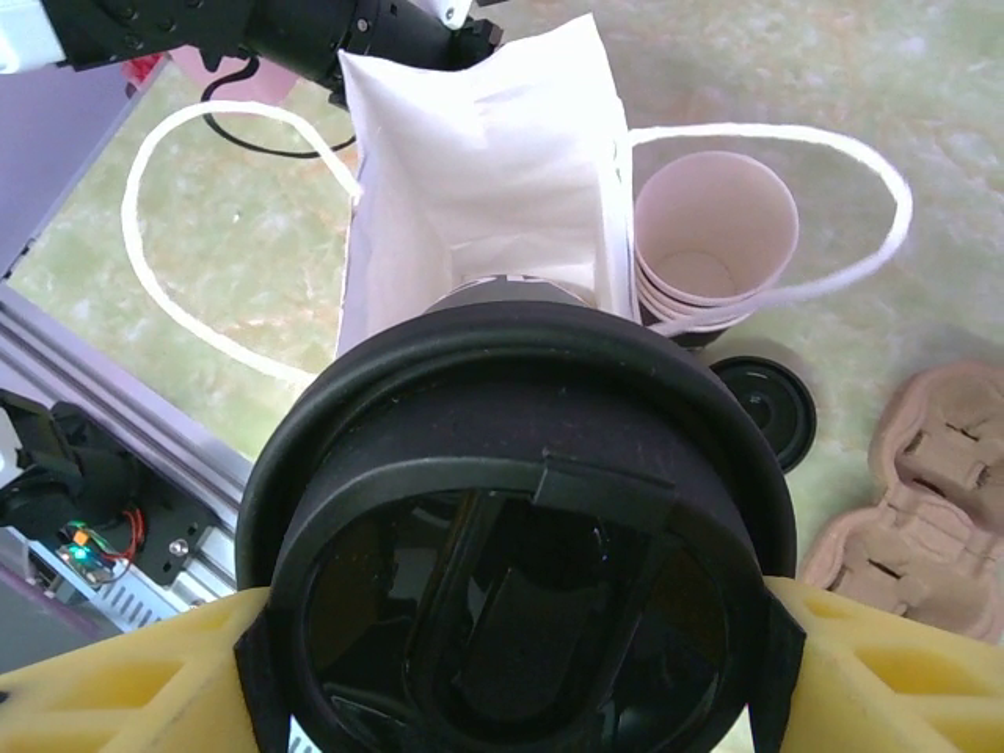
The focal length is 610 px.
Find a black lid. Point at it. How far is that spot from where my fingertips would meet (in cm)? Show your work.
Where the fingertips would meet: pixel (517, 616), depth ≈ 9.3 cm
Black lid: pixel (769, 391), depth ≈ 41.2 cm
Ahead = object depth - fingertip depth = 41.2 - 9.3 = 31.9 cm
Right of the fingertips ≈ 17.6 cm
Down from the fingertips ≈ -2.7 cm
Total distance = √(ahead² + right² + down²) = √(31.9² + 17.6² + (-2.7)²) = 36.5 cm
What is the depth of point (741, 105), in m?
0.517
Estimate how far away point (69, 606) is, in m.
0.519
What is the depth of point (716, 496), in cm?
8.0
